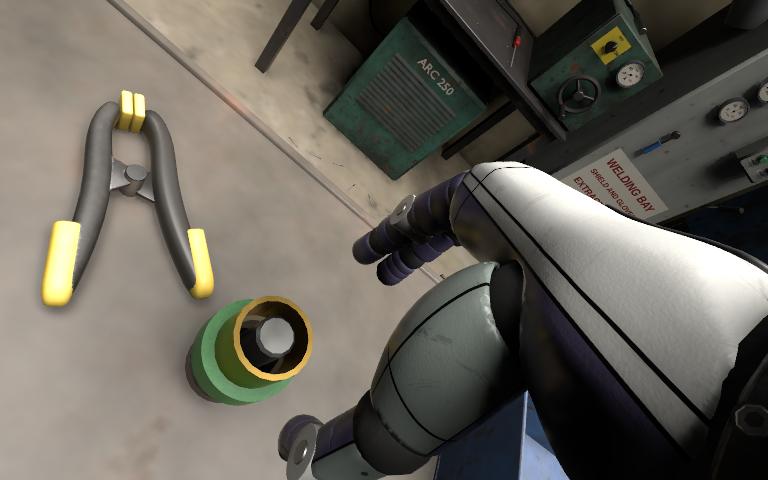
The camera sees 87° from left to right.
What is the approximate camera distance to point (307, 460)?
11.5 centimetres

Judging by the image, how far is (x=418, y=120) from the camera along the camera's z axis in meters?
1.811

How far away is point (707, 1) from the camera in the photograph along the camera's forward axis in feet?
5.838

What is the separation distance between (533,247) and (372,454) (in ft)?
0.201

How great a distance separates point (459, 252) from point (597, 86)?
106.4cm

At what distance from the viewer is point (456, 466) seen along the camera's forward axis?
1.127 ft

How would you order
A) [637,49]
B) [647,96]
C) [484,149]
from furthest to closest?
[484,149] > [647,96] > [637,49]

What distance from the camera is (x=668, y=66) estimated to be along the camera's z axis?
5.587 ft

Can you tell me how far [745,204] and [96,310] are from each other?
2715 millimetres

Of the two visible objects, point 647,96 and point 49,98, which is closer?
point 49,98

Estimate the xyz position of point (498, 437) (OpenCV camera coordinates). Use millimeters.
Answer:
(94, 162, 330)

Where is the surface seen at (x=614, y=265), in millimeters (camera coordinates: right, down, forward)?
(37, 4, 64)

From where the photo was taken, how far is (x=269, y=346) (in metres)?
0.221

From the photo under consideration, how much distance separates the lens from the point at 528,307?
72mm

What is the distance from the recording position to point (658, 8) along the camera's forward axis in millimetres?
1847

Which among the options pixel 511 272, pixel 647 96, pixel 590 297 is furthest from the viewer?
pixel 647 96

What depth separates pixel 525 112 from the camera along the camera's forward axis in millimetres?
1584

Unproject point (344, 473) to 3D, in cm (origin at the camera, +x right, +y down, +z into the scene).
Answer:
(-1.0, 6.2, 10.7)

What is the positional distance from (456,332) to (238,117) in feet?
1.183

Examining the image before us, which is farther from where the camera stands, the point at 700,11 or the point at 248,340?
the point at 700,11

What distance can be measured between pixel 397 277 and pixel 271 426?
168 millimetres

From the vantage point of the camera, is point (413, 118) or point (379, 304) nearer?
point (379, 304)

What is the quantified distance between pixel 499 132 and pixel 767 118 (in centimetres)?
125.1
